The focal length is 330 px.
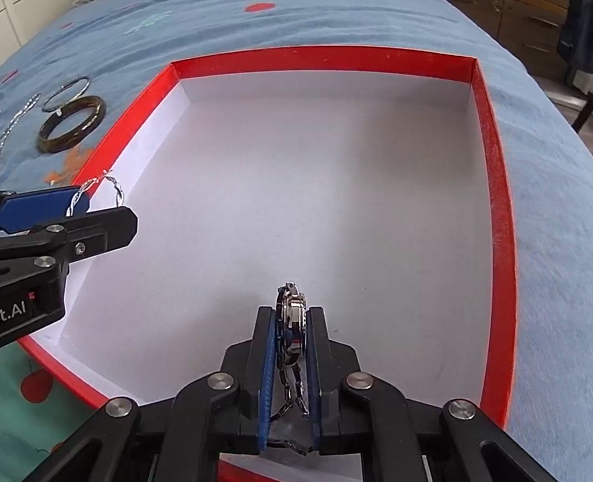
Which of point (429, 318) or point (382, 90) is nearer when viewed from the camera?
point (429, 318)

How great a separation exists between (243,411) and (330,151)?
139 mm

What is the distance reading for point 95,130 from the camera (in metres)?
0.222

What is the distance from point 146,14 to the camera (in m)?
0.460

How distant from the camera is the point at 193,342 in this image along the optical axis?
0.413ft

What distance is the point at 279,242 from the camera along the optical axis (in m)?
0.148

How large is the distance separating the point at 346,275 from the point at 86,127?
240mm

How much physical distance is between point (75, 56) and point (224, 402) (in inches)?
22.06

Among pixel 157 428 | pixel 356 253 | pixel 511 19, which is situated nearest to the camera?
pixel 157 428

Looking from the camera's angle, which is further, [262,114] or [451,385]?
[262,114]

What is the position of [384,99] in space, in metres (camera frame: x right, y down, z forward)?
(0.055, -0.087, 0.187)

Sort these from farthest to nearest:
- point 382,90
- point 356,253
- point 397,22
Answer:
1. point 397,22
2. point 382,90
3. point 356,253

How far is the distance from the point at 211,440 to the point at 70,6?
2.307 m

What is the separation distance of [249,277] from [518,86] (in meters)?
0.283

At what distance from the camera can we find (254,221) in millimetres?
156

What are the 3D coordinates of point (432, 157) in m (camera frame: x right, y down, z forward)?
(0.071, -0.043, 0.160)

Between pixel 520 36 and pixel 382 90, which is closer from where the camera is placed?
pixel 382 90

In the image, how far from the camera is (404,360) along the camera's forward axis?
11.1cm

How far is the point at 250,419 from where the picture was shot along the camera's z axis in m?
0.067

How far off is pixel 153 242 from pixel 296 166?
0.278 feet

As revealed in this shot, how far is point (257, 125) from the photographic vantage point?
195 millimetres

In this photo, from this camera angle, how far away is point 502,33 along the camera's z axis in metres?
1.091

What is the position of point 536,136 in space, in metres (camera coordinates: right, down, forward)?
(0.167, -0.071, 0.177)
